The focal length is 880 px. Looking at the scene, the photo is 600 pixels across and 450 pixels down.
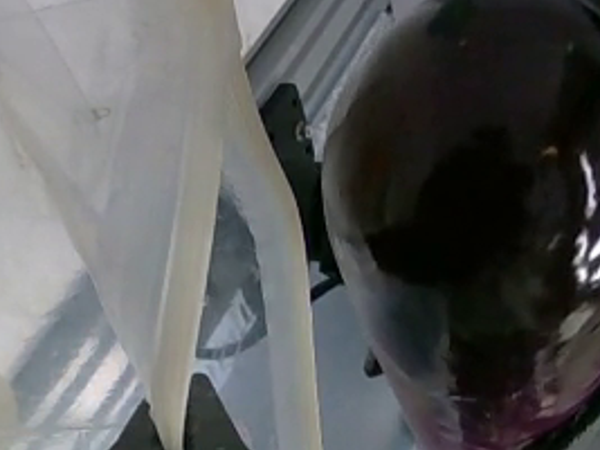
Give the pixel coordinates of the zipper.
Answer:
(187, 212)

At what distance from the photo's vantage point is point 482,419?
0.15 meters

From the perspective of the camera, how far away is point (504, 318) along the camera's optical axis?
12.0 cm

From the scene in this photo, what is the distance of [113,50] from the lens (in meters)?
0.43

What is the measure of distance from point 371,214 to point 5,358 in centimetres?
30.3

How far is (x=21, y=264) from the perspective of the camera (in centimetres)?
38.2

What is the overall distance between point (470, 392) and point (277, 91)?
48.8 centimetres

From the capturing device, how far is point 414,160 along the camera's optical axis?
11.4cm

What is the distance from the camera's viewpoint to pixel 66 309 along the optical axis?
0.41 meters

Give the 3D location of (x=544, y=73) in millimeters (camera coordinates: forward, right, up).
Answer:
(112, 29, 18)

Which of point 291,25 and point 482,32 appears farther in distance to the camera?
point 291,25

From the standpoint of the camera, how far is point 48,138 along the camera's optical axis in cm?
38.7

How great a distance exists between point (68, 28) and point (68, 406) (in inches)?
7.13

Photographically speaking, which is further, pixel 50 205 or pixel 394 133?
pixel 50 205

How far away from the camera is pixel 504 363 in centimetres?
12.8

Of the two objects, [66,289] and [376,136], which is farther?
[66,289]

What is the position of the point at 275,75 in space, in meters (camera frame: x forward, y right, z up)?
(0.615, -0.018, 0.102)

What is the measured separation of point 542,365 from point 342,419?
2.169 feet
